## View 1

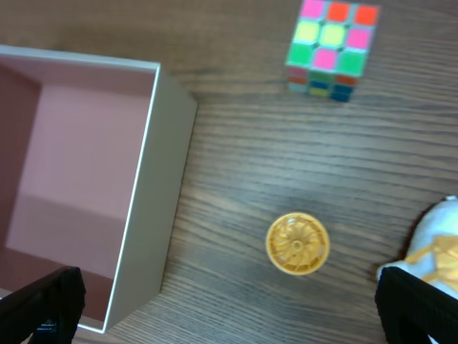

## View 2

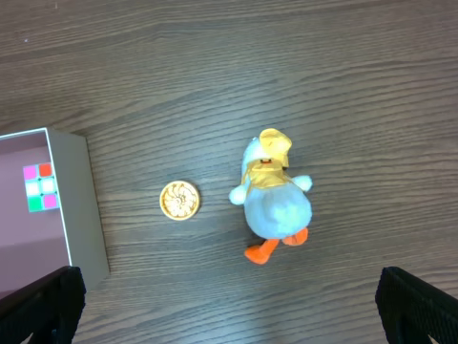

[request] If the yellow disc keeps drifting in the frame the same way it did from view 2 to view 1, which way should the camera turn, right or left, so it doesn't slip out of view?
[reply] right
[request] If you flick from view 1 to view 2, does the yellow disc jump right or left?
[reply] left
